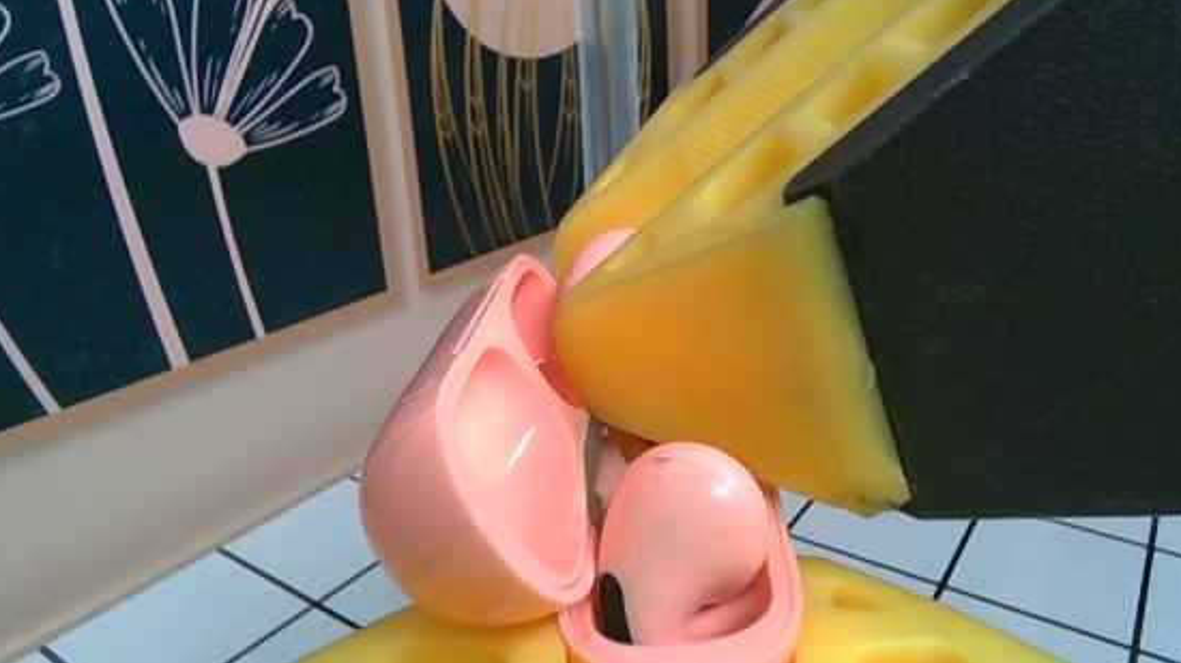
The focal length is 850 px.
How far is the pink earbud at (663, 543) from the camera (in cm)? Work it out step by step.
Physical span ≈ 1.5 cm
Edges: (600, 543), (769, 543)
Apparent span = 769 − 600 = 169 px
Depth = focal length × physical span / apparent span = 850 × 1.5 / 169 = 7.5 cm
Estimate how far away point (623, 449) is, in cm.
9.4
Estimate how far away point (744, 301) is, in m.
0.076
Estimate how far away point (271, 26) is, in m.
0.546
